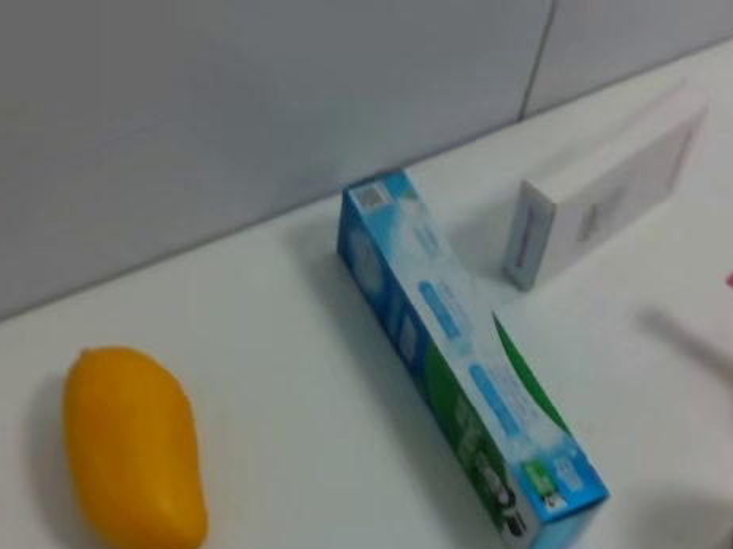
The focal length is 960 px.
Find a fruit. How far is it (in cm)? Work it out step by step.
Location: (129, 419)
Edge pixels: (70, 463), (196, 445)
Span in the image = √((196 − 70)² + (463 − 445)²) = 127 px
Actual span ≈ 5.9 cm
Depth = focal length × actual span ÷ span in the image = 960 × 5.9 ÷ 127 = 44.6 cm
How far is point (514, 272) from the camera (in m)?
0.63
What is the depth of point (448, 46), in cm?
61.2
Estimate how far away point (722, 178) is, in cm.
72.4
